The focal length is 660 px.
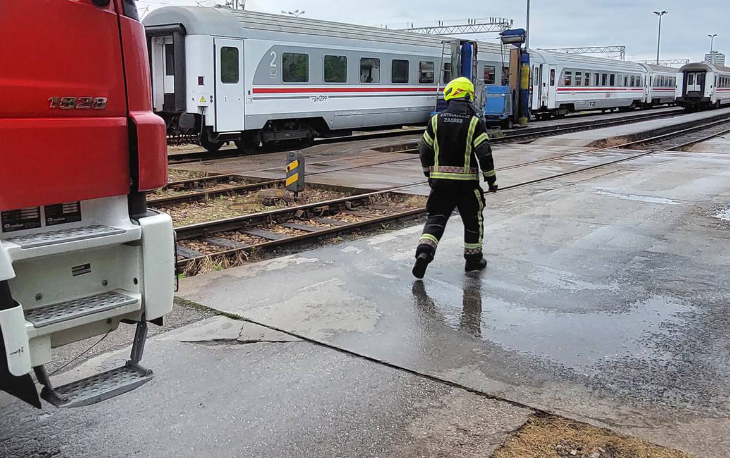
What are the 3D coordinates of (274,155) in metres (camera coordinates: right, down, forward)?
(-2.24, -1.85, 16.42)

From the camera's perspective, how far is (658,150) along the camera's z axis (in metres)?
18.0

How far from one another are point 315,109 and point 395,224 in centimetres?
1032

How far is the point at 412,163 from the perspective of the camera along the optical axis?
14519 millimetres

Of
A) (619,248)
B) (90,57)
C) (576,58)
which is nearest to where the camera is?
(90,57)

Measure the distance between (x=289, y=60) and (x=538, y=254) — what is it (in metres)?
11.7

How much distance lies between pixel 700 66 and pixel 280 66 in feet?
130

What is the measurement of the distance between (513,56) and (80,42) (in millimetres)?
24707

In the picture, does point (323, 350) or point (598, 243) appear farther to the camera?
point (598, 243)

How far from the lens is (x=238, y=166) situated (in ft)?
46.7

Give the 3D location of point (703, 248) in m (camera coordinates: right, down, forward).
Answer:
(3.82, 0.22, 7.26)

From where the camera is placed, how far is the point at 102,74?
2890mm

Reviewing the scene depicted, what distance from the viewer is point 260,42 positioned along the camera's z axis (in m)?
16.3

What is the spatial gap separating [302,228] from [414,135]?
48.6 ft

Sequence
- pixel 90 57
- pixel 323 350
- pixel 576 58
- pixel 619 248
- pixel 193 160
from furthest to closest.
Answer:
pixel 576 58
pixel 193 160
pixel 619 248
pixel 323 350
pixel 90 57

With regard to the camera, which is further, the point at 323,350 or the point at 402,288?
the point at 402,288

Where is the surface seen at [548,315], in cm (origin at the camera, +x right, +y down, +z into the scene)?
(147, 68, 525)

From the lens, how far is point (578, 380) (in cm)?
409

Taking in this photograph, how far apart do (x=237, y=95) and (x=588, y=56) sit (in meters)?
25.6

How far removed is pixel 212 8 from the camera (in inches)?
613

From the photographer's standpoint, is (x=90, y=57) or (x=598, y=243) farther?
(x=598, y=243)

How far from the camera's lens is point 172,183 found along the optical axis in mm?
11291

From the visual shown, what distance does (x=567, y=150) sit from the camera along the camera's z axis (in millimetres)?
17636
